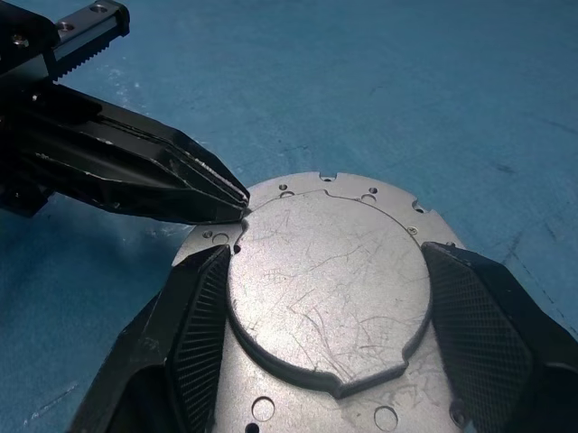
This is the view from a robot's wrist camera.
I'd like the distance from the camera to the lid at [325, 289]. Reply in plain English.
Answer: About 0.095 m from the camera.
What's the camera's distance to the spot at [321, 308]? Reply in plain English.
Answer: 0.091 m from the camera.
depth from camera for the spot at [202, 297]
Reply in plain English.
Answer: 0.081 m from the camera.
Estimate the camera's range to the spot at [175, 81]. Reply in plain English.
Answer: Roughly 0.239 m from the viewpoint.
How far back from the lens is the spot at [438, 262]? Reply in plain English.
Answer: About 0.096 m from the camera.
